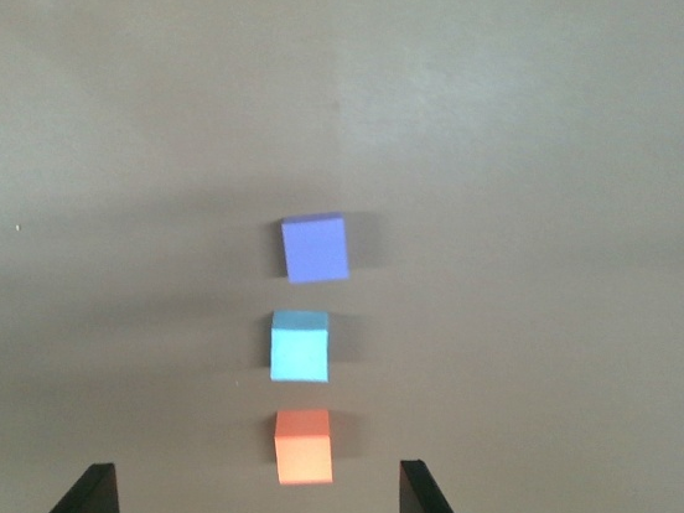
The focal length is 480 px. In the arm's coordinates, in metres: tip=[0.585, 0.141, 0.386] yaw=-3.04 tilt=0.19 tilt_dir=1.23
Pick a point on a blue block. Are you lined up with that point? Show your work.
Blue block: pixel (316, 255)
Spot straight below the gripper: (302, 260)
Offset right in the picture ≈ 0.014 m
Offset up in the picture ≈ 0.005 m
Picture right, in the arm's axes = (cos(yaw), sin(yaw)) = (cos(-3.04), sin(-3.04)) = (-0.995, -0.101)
Picture up, in the arm's axes = (-sin(yaw), cos(yaw)) = (0.101, -0.995)
Move = offset right × picture right + offset up × picture up = 0.014 × (-0.995, -0.101) + 0.005 × (0.101, -0.995) = (-0.013, -0.006) m
Target = tip + move = (0.585, 0.141) + (-0.013, -0.006) = (0.572, 0.135) m
Distance to move = √((-0.013)² + (-0.006)²) = 0.014 m
Lined up (within 0.02 m)? 0.014 < 0.02, so yes
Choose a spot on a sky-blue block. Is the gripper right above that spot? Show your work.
Sky-blue block: pixel (300, 332)
Spot straight below the gripper: (302, 260)
Offset right in the picture ≈ -0.003 m
Offset up in the picture ≈ -0.076 m
Picture right, in the arm's axes = (cos(yaw), sin(yaw)) = (cos(-3.04), sin(-3.04)) = (-0.995, -0.101)
Picture up, in the arm's axes = (-sin(yaw), cos(yaw)) = (0.101, -0.995)
Move = offset right × picture right + offset up × picture up = -0.003 × (-0.995, -0.101) + (-0.076) × (0.101, -0.995) = (-0.005, 0.076) m
Target = tip + move = (0.585, 0.141) + (-0.005, 0.076) = (0.580, 0.217) m
Distance to move = √((-0.005)² + 0.076²) = 0.076 m
Lined up (within 0.02 m)? 0.076 ≥ 0.02, so no
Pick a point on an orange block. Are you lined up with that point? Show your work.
Orange block: pixel (302, 440)
Spot straight below the gripper: (302, 260)
Offset right in the picture ≈ 0.000 m
Offset up in the picture ≈ -0.209 m
Picture right, in the arm's axes = (cos(yaw), sin(yaw)) = (cos(-3.04), sin(-3.04)) = (-0.995, -0.101)
Picture up, in the arm's axes = (-sin(yaw), cos(yaw)) = (0.101, -0.995)
Move = offset right × picture right + offset up × picture up = 0.000 × (-0.995, -0.101) + (-0.209) × (0.101, -0.995) = (-0.021, 0.208) m
Target = tip + move = (0.585, 0.141) + (-0.021, 0.208) = (0.564, 0.349) m
Distance to move = √((-0.021)² + 0.208²) = 0.209 m
Lined up (within 0.02 m)? 0.209 ≥ 0.02, so no
